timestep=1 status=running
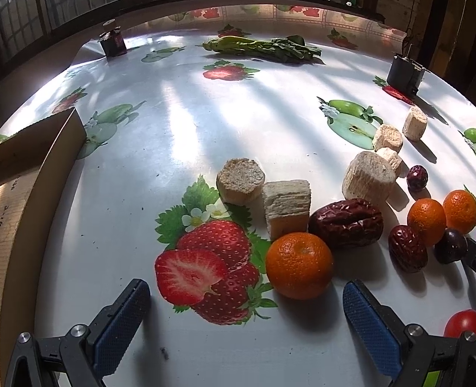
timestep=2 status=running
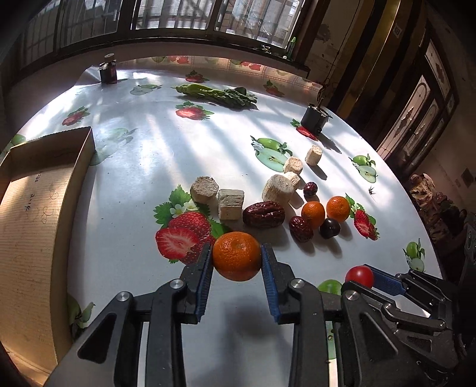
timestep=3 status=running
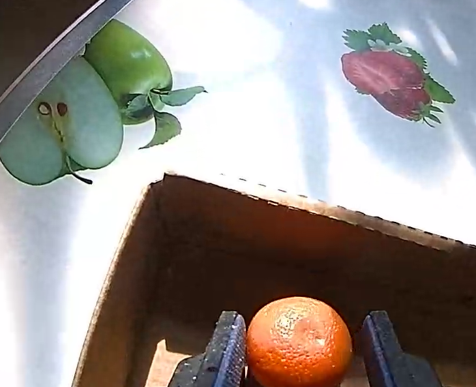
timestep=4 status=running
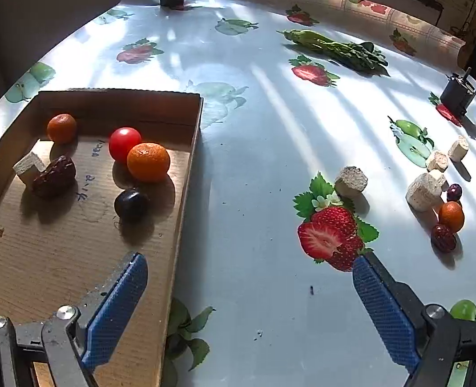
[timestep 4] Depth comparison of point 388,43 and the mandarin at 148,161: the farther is point 388,43.
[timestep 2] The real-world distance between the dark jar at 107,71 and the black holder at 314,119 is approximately 61 cm.
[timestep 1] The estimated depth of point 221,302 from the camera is 10 cm.
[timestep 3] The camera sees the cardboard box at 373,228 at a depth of 12 cm.
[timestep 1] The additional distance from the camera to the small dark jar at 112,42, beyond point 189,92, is 16 cm.
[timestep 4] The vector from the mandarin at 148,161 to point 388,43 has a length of 61 cm.
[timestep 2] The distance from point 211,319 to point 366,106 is 153 cm.
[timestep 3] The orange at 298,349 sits 10 cm from the camera.
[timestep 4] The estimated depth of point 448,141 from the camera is 31 cm.
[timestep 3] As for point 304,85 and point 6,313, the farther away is point 304,85.
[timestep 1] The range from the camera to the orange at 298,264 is 9 cm.
